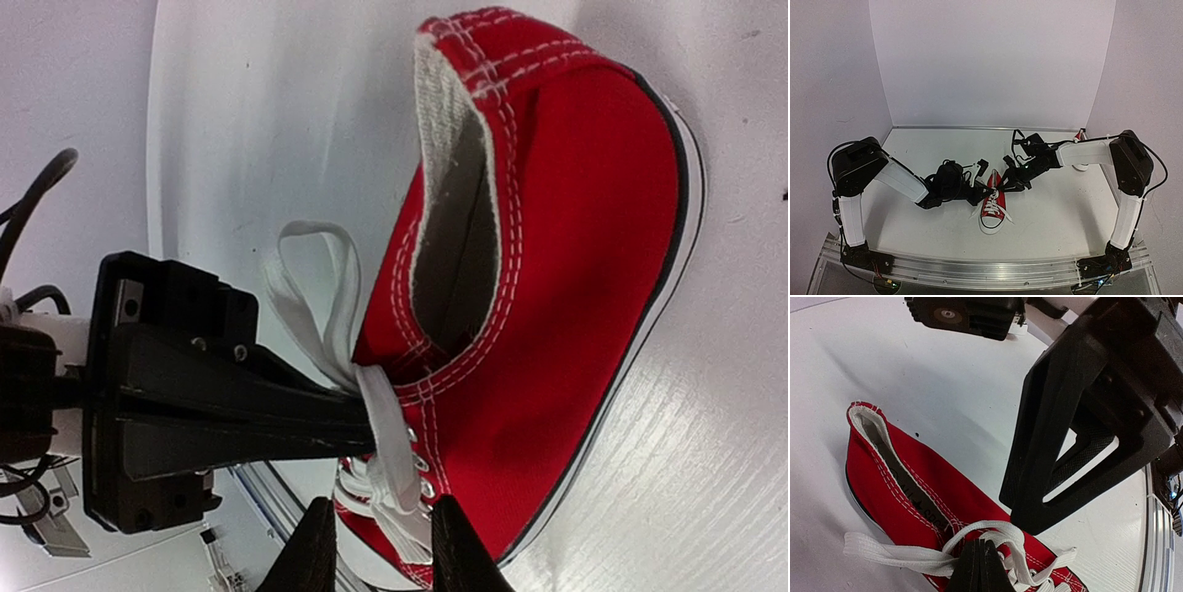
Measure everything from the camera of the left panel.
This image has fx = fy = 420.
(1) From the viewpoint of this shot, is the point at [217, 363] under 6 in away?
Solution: yes
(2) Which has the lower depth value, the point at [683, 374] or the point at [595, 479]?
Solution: the point at [683, 374]
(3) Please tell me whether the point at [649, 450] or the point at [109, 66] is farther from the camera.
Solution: the point at [109, 66]
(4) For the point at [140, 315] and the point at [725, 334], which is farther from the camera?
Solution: the point at [140, 315]
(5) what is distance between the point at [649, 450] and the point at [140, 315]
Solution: 7.3 in
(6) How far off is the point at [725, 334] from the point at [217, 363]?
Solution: 5.8 in
